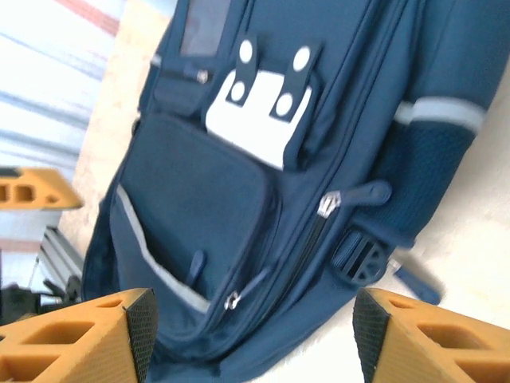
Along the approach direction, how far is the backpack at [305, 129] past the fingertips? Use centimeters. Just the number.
13
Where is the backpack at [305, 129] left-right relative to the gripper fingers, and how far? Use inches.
1 right
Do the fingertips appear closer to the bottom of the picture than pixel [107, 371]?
no
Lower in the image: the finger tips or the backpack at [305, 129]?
the finger tips
